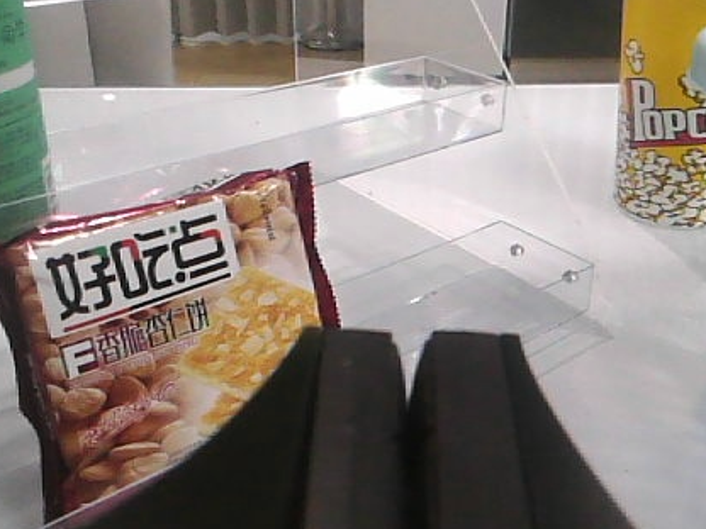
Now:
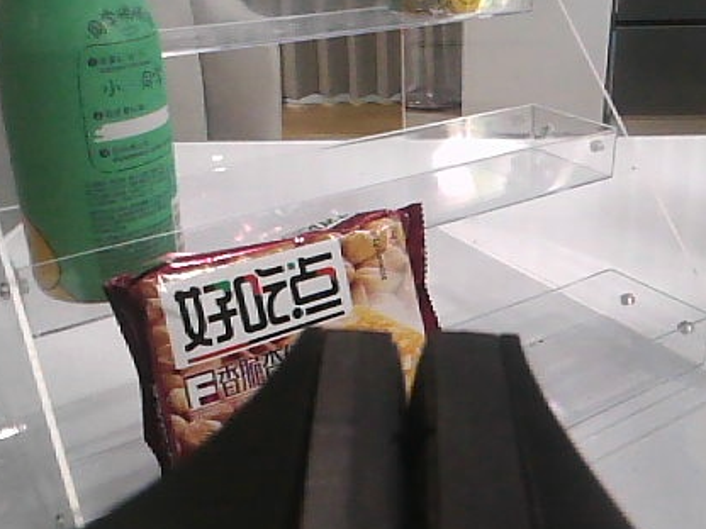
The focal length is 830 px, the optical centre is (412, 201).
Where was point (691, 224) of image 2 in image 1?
[580, 173]
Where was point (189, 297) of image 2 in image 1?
[62, 264]
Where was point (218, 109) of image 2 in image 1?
[104, 52]
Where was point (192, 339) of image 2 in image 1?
[67, 307]
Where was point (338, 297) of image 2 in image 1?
[224, 259]
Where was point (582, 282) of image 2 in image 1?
[475, 234]
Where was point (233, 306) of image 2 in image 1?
[111, 271]
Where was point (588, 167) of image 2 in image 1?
[479, 121]
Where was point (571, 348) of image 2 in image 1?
[462, 298]
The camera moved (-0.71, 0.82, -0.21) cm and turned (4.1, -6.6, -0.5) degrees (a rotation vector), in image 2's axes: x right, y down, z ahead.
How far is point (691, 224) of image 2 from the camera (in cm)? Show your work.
Same point in image 1: (580, 173)
Lens distortion: small
Corrected for the turn = (580, 173) rotated by (-4.1, 6.6, 0.5) degrees = (682, 234)
Disparity in y = 234 − 224 = 10 px
Pixels from centre = 234 − 201 = 33 px
Depth = (focal length × move down − pixels from centre × move ahead) / disparity = (830 × 0.82 − 33 × (-0.21)) / 10 = (680.6 − (-6.93)) / 10 = 687.53 / 10 = 68.8 cm
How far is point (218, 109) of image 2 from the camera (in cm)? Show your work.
Same point in image 1: (104, 52)
Lens distortion: small
Corrected for the turn = (104, 52) rotated by (-4.1, 6.6, 0.5) degrees = (212, 115)
Disparity in x = 212 − 218 = -6 px, too small to triangulate
Depth by eye ≈ 169.5 cm
